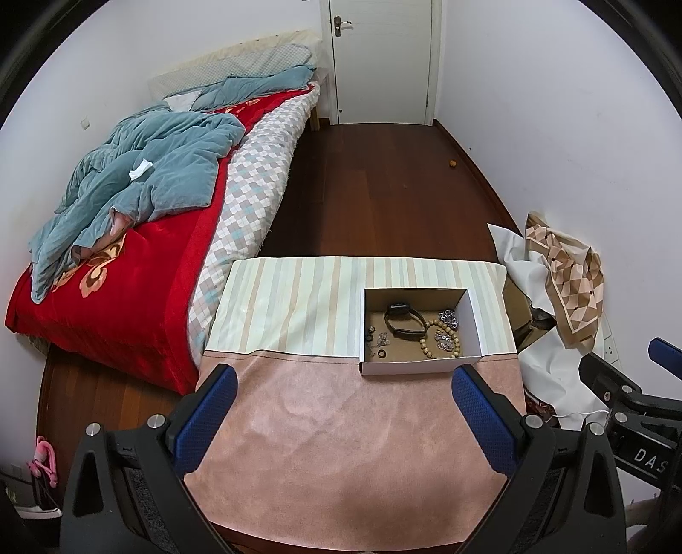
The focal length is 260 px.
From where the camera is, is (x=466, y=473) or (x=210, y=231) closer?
(x=466, y=473)

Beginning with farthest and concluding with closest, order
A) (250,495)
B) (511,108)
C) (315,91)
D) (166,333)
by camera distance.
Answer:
(315,91) > (511,108) > (166,333) > (250,495)

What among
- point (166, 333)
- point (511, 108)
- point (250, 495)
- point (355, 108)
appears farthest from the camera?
point (355, 108)

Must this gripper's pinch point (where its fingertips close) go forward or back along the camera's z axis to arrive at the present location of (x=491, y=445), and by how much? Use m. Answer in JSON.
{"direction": "back", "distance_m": 0.060}

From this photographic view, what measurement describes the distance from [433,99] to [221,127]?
6.329 ft

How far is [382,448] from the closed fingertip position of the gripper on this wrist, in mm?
288

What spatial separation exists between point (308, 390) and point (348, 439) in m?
0.098

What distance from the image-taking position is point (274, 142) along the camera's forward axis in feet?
2.788

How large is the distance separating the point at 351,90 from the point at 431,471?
240.9 cm

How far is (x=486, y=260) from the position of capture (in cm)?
108.7

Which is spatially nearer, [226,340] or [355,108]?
[226,340]

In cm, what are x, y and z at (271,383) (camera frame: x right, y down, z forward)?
(-11.5, 15.2, 39.2)

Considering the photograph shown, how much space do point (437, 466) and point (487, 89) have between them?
1721 millimetres

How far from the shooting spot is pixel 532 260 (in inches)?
30.31

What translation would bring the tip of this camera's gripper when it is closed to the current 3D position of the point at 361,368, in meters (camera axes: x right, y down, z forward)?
(0.027, 0.081, 0.240)

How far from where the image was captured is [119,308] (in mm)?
422

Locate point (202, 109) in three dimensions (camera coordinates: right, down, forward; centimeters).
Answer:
(-102.8, -131.6, 136.6)

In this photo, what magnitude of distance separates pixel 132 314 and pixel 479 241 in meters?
1.369

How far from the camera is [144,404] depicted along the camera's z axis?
744 millimetres

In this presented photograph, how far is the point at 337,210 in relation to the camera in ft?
4.246

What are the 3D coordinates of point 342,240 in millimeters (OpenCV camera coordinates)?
(-2, -222, 1176)

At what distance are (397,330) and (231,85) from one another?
205.7cm

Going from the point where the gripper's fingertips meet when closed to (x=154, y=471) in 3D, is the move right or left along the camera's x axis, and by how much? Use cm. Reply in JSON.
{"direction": "left", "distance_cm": 5.2}

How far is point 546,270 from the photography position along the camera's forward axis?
2.420 feet

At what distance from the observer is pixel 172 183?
0.564 metres

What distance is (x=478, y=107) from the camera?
1.180 metres

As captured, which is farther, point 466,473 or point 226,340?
point 226,340
